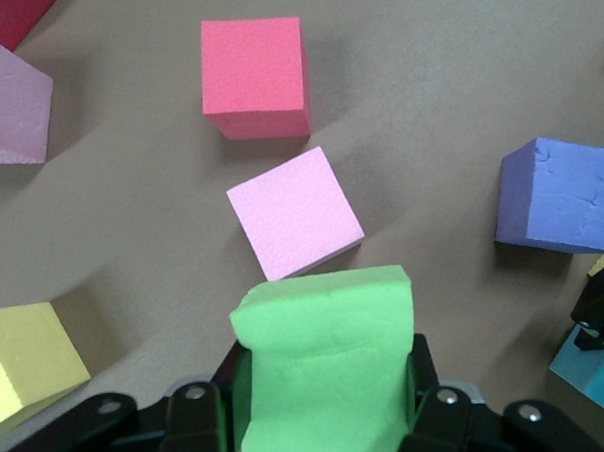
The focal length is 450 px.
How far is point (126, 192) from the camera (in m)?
0.32
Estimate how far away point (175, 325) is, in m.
0.30
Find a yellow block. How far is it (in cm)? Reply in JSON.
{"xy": [34, 362], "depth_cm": 26.1}
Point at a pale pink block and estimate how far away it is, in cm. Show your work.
Position in the image: (299, 220)
Endpoints: (273, 169), (319, 263)
Apparent span = √((319 − 273)² + (263 − 169)²) = 105 px
True span ≈ 6.0 cm
Distance from the camera = focal length × true span / apparent span = 450 × 6.0 / 105 = 25.7 cm
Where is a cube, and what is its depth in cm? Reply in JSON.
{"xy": [564, 189], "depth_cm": 26.5}
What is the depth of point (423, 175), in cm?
32.5
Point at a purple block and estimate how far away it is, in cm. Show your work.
Position in the image: (17, 90)
Endpoints: (19, 58), (19, 162)
Apparent span = 162 − 58 = 104 px
True span ≈ 6.9 cm
Distance from the camera = focal length × true span / apparent span = 450 × 6.9 / 104 = 29.9 cm
